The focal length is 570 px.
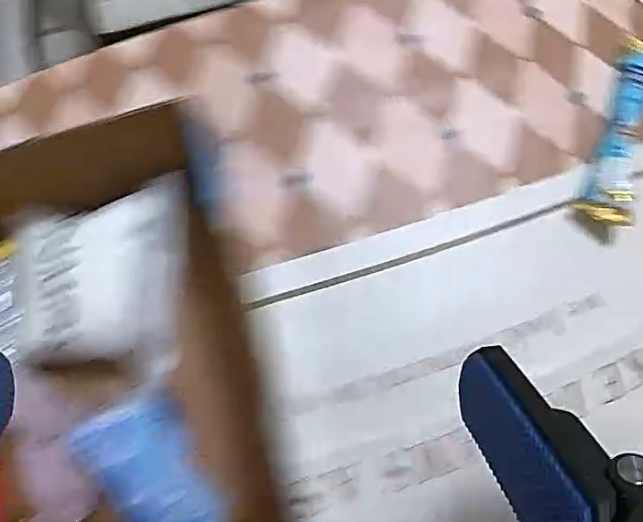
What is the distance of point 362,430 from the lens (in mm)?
363

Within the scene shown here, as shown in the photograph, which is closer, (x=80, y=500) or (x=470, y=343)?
(x=80, y=500)

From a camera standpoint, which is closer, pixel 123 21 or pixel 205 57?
pixel 205 57

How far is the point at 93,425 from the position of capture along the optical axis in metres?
0.305

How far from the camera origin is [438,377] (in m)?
0.370

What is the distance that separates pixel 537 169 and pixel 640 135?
0.358 feet

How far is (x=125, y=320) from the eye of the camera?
1.035 ft

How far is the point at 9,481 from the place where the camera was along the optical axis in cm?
34.0

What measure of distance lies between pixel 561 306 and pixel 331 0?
0.960 ft

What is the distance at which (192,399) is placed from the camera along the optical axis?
0.357 metres

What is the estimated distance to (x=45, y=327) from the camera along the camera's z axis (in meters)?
0.309

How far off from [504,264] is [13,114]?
0.397 m

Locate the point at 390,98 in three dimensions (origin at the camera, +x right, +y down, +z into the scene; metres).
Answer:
(0.053, -0.118, 0.402)

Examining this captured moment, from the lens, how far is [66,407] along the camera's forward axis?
329 mm

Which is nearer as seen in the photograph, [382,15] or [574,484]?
[574,484]

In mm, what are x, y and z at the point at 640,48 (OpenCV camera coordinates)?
(289, -171, 411)

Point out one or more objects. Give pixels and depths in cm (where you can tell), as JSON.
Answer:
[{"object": "white pouch", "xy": [93, 281], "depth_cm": 31.1}, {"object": "blue pack", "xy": [153, 469], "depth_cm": 30.0}, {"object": "table", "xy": [414, 116], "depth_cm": 40.0}, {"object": "cardboard box", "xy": [240, 373]}, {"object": "light-blue wrapper", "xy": [620, 144], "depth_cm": 38.8}, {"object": "pink cloth", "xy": [48, 492], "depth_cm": 30.7}]

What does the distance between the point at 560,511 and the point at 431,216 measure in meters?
0.320
